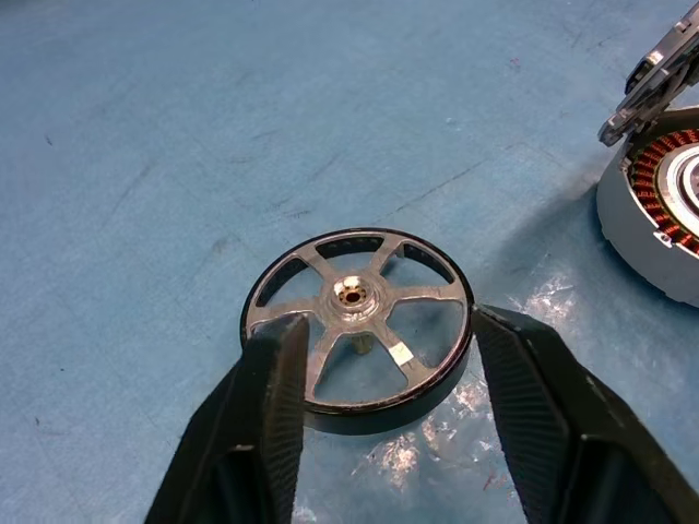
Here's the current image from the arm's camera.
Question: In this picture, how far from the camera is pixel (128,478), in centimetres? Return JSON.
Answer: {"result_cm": 15.7}

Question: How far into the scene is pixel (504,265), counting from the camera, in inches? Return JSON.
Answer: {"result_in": 7.7}

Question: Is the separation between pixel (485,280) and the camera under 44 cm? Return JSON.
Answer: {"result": true}

